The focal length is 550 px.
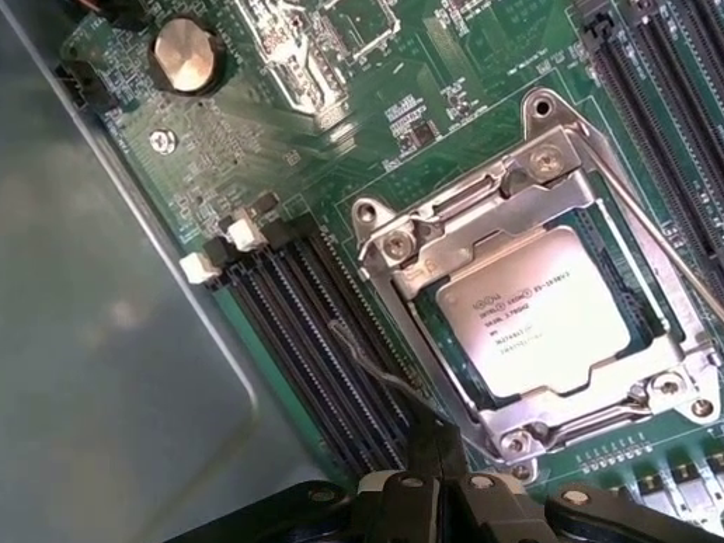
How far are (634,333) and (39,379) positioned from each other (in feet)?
0.48

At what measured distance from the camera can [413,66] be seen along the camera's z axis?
0.487 feet

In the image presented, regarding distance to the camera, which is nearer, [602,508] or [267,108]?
[602,508]

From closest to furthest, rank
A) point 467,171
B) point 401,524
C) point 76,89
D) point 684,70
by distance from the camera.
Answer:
point 401,524 → point 684,70 → point 467,171 → point 76,89

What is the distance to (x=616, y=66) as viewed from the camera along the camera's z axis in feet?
0.43

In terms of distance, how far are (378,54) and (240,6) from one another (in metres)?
0.04

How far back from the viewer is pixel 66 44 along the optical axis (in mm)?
179

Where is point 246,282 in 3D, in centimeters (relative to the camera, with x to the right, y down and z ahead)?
(-3.6, 0.4, 17.7)

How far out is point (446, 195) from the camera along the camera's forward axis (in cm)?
15.0

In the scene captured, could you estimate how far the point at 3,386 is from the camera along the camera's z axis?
0.12 metres

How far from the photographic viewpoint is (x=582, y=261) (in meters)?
0.14

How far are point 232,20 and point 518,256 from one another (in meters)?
0.10

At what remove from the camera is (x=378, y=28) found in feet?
0.49

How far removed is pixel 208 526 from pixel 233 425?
0.08 m

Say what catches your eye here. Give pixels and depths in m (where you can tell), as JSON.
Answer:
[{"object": "thin wire lever", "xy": [396, 382]}, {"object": "cpu", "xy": [546, 322], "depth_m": 0.148}, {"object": "closed cover", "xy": [430, 246], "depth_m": 0.152}]

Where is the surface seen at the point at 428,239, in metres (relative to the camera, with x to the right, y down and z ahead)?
(0.019, -0.009, 0.155)

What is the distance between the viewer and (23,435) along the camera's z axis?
0.12m
